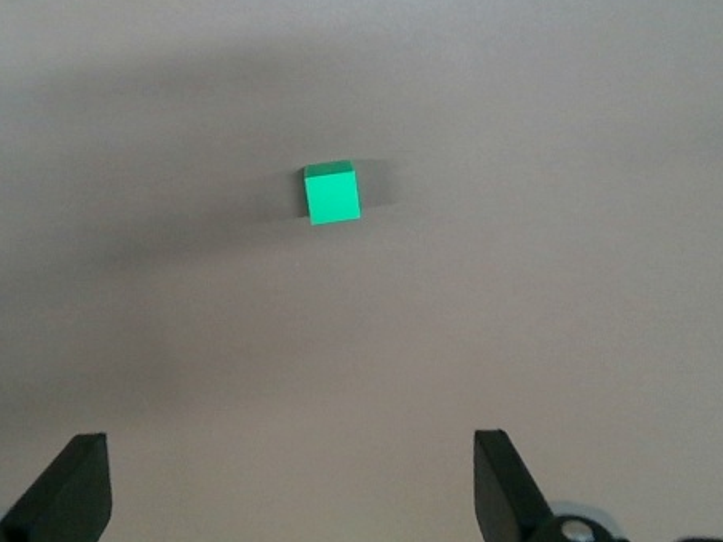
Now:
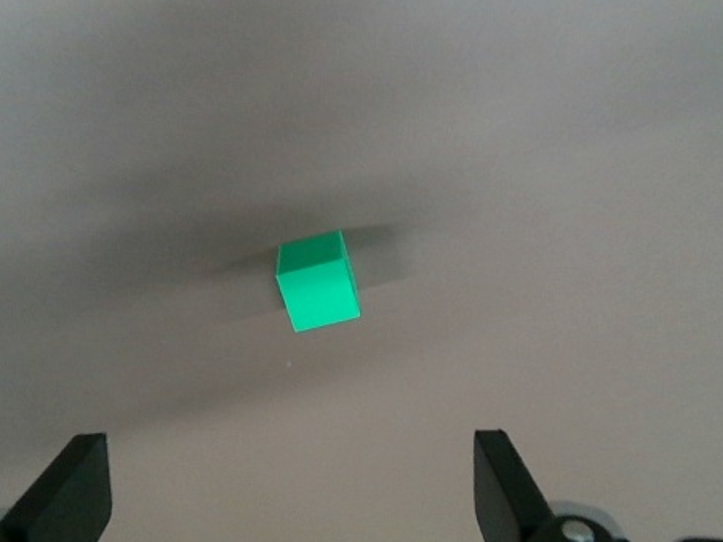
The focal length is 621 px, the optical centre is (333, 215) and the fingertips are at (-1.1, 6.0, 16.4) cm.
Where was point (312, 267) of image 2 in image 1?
[328, 175]
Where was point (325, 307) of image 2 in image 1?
[337, 204]
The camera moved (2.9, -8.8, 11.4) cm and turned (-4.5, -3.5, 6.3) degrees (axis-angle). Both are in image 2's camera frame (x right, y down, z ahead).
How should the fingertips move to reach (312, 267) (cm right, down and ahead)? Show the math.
Same point in image 1: (328, 175)
Lens distortion: small
Without the rotation = (328, 175) rotated by (4.5, 3.5, -6.3) degrees = (359, 124)
Shift in y = 124 - 267 = -143 px
Pixels from centre = 124 - 215 = -91 px
Depth = (focal length * move down - pixels from centre * move ahead) / shift = (621 * (-8.8) - (-91) * 11.4) / (-143) = (-5464.8 - (-1037.4)) / (-143) = -4427.4 / (-143) = 31.0 cm
Right of the camera = (x - centre x) * depth / focal length = (312 - 333) * 31.0 / 621 = -1.0 cm
Down from the camera = (y - centre y) * depth / focal length = (267 - 215) * 31.0 / 621 = 2.6 cm
Offset = (right, down, depth) - fingertips = (-1.0, 2.6, 31.0) - (-1.1, 6.0, 16.4) = (0.1, -3.4, 14.6) cm
Between the fingers? no
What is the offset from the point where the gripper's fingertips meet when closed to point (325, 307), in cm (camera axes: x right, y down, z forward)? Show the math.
Same point in image 1: (337, 204)
Lens distortion: small
Without the rotation = (337, 204) rotated by (4.5, 3.5, -6.3) degrees = (371, 153)
Shift in y = 153 - 307 = -154 px
Pixels from centre = 153 - 215 = -62 px
Depth = (focal length * move down - pixels from centre * move ahead) / shift = (621 * (-8.8) - (-62) * 11.4) / (-154) = (-5464.8 - (-706.8)) / (-154) = -4758 / (-154) = 30.9 cm
Right of the camera = (x - centre x) * depth / focal length = (325 - 333) * 30.9 / 621 = -0.4 cm
Down from the camera = (y - centre y) * depth / focal length = (307 - 215) * 30.9 / 621 = 4.6 cm
Offset = (right, down, depth) - fingertips = (-0.4, 4.6, 30.9) - (-1.1, 6.0, 16.4) = (0.7, -1.4, 14.5) cm
Between the fingers? no
